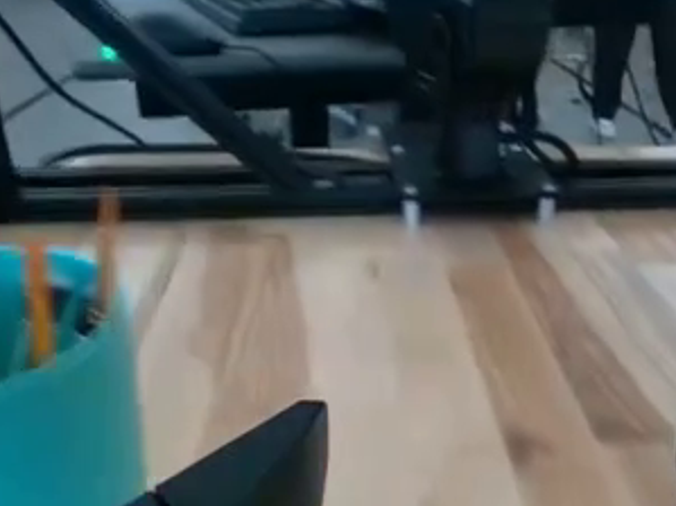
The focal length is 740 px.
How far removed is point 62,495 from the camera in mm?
164

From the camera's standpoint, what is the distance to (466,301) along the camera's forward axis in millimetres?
446

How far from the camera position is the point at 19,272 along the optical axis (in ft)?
0.66

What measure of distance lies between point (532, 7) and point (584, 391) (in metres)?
0.29

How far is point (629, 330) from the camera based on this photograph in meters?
0.41

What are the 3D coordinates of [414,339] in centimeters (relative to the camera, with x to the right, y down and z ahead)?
(4.4, 4.9, 40.5)

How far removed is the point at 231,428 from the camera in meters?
0.34

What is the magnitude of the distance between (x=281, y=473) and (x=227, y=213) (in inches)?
19.79

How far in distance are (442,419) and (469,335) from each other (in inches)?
3.16

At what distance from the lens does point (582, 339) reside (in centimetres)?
39.8

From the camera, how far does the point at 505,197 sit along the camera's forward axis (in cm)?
56.3

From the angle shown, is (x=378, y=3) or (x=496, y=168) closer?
(x=496, y=168)

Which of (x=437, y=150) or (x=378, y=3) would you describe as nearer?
(x=437, y=150)

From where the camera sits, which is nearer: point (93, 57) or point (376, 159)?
point (376, 159)

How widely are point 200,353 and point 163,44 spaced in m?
0.49

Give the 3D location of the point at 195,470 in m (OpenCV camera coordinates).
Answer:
(-0.015, 0.024, 0.082)

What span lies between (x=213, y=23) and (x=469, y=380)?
79.1 centimetres

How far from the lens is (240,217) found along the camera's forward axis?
579 mm

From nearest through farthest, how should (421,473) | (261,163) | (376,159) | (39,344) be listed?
(39,344), (421,473), (261,163), (376,159)

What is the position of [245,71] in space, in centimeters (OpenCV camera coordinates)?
(-9.4, -19.0, 81.0)

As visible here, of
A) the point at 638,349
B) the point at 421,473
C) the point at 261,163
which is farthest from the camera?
the point at 261,163

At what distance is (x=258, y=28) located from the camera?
93.9 cm

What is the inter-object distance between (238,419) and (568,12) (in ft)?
2.58
